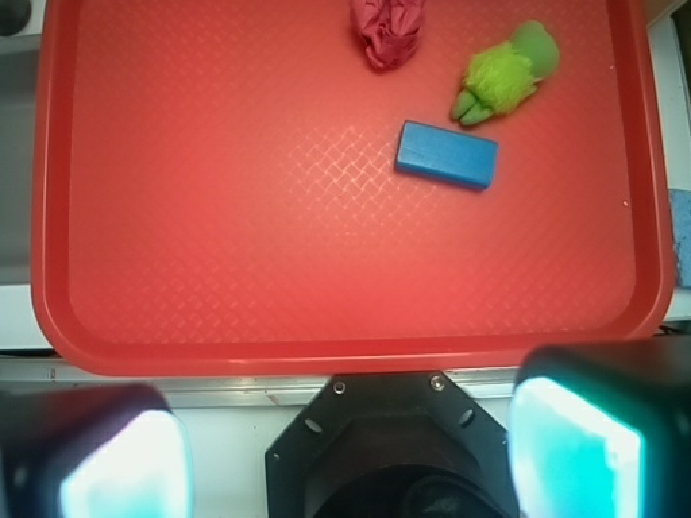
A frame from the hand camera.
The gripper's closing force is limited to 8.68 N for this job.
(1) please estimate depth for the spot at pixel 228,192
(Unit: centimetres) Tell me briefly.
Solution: Roughly 29.0 centimeters from the viewpoint.
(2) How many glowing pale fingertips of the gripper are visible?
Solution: two
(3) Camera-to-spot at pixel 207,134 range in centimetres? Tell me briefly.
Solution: Depth: 29.3 centimeters.
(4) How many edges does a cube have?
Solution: twelve edges
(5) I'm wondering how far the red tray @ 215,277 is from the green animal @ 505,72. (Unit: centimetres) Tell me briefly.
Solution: ~22.2 centimeters
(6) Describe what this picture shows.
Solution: A red tray seen from above holds a blue block, a green fuzzy toy and a crumpled reddish item, with parts of a gripper at the bottom edge.
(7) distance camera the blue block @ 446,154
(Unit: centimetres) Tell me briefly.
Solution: Its depth is about 27.6 centimeters.
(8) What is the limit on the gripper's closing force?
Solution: The closing force is limited to 8.68 N.
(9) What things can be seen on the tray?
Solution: blue block, green fuzzy toy, crumpled reddish item
